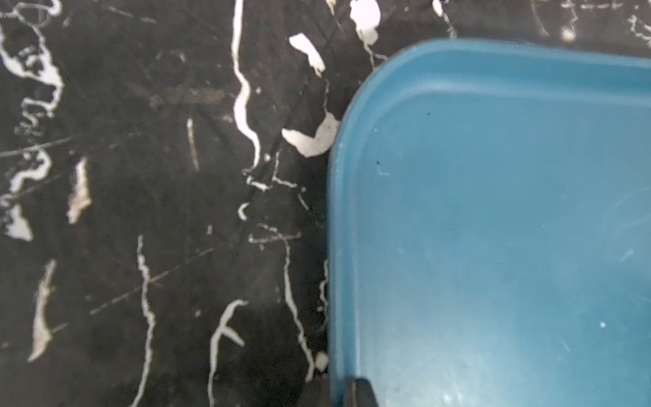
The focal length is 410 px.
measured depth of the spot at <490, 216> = 111 mm
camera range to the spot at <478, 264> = 110 mm
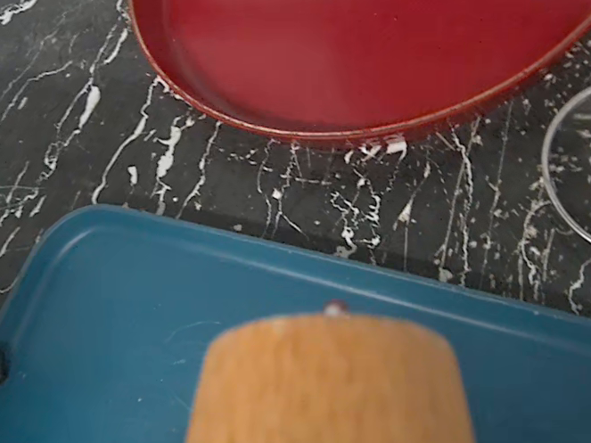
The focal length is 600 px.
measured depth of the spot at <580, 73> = 264 mm
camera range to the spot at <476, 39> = 286 mm
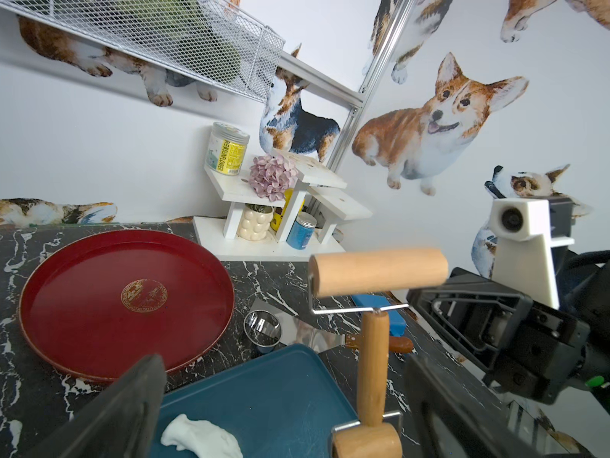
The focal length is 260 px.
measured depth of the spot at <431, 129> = 726 mm
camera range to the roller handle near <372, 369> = 208 mm
